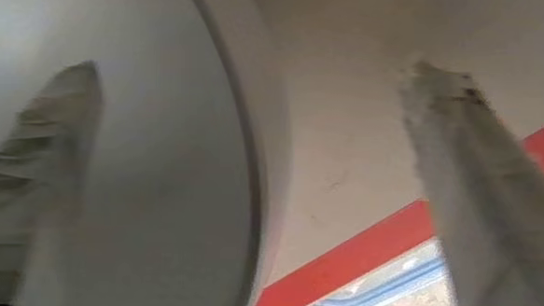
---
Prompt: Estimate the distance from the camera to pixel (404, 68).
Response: About 0.148 m

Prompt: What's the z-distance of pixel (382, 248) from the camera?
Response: About 0.155 m

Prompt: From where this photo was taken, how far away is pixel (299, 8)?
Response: About 0.153 m

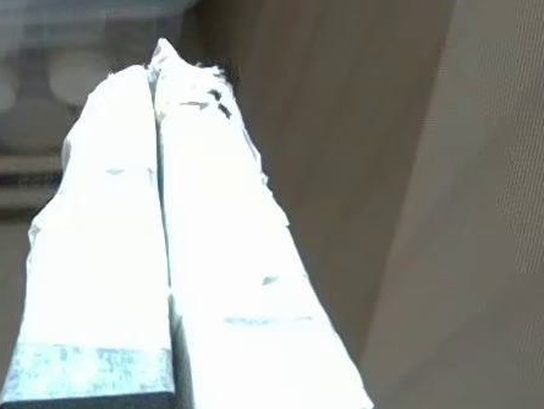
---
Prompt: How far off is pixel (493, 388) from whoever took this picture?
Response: About 0.323 m

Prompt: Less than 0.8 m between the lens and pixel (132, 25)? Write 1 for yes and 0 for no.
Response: 1

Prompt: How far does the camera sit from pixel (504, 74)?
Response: About 0.276 m

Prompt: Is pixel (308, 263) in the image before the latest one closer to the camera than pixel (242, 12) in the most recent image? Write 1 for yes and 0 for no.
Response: 1

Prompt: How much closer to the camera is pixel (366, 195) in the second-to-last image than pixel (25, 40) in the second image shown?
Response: 0.404 m

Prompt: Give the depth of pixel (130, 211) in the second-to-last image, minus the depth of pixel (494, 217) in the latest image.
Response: -0.149 m

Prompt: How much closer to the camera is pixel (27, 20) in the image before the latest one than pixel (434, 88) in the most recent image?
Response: 0.176 m

